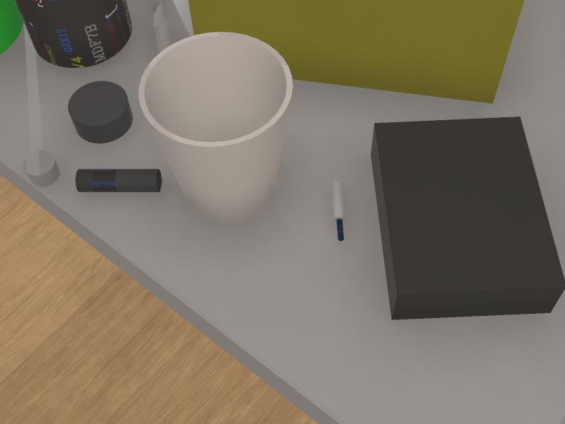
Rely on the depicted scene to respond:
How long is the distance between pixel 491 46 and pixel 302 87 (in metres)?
0.126

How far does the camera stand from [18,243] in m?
1.326

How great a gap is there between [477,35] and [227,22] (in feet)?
0.513

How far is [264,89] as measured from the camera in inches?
17.15

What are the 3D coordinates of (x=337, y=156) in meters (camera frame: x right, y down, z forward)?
(0.035, -0.035, 0.484)

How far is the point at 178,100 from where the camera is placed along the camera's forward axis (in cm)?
43.9

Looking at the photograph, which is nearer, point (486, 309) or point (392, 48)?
point (486, 309)

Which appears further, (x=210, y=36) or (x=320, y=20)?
(x=320, y=20)

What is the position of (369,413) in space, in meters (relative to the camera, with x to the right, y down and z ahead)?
(0.045, 0.103, 0.392)

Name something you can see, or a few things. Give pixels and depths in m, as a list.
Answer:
- battery (119, 180): 0.462 m
- box (462, 220): 0.417 m

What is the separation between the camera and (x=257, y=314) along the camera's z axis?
1.393ft

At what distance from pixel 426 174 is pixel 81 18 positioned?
9.50 inches

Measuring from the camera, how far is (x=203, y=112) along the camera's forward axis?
458 millimetres

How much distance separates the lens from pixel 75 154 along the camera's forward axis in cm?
49.0

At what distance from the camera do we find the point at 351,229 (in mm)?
454

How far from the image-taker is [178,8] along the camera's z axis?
1.848 ft

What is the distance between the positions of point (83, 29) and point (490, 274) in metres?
0.299

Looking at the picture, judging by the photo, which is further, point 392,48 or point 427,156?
point 392,48
